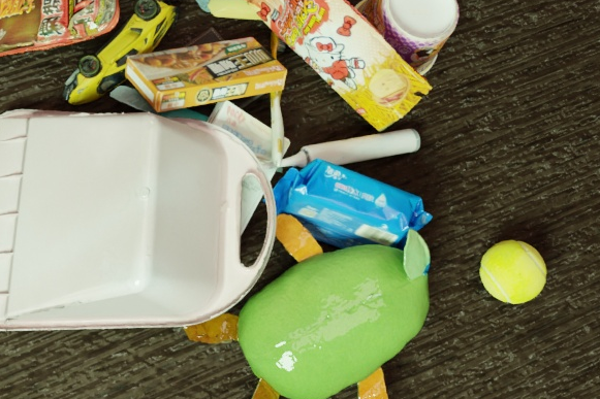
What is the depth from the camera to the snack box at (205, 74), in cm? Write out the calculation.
Edge pixels: (133, 85), (279, 61)
Actual span across the line of sight ≈ 15.3 cm
Apparent span = √((279 - 133)² + (85 - 61)²) = 148 px
Focal length ≈ 950 px
Distance from the camera = focal length × actual span / apparent span = 950 × 15.3 / 148 = 98.2 cm
